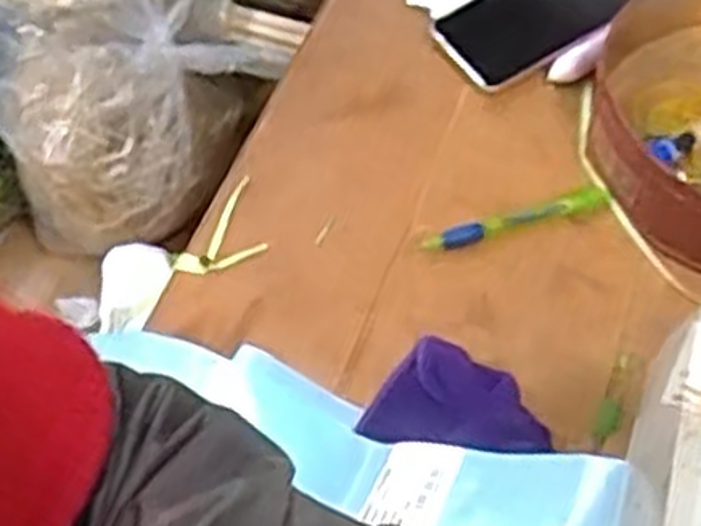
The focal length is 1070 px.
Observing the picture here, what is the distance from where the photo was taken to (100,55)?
58.10 inches

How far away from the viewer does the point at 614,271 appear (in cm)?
72.1

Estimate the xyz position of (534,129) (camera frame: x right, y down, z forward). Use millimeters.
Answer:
(138, -100, 799)

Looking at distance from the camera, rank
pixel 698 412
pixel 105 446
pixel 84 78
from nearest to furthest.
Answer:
pixel 105 446 → pixel 698 412 → pixel 84 78

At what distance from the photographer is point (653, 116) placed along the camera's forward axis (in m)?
0.810

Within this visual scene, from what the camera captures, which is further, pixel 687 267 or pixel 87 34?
pixel 87 34

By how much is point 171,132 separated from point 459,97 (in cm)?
87.7

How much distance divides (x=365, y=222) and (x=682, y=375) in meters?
0.281

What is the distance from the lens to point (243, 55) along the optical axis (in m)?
1.596

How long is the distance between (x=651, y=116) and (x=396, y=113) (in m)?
0.195

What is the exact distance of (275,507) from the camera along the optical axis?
291mm

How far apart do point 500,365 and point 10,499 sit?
1.427 feet

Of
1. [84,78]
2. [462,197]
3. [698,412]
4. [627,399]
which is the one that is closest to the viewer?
[698,412]

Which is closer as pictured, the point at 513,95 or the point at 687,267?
the point at 687,267

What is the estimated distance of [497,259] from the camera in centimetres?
72.2

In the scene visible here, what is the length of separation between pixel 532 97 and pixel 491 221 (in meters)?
0.145

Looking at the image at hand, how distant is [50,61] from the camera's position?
1.484 meters

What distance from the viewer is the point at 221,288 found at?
2.293 feet

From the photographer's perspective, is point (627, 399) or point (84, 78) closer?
point (627, 399)

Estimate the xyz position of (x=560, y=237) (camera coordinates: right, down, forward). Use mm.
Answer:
(144, -18, 737)

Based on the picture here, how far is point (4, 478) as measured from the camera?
10.63 inches

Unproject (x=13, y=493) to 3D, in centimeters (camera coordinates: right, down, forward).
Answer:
(-8.5, 5.8, 27.2)

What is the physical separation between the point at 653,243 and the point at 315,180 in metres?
0.237
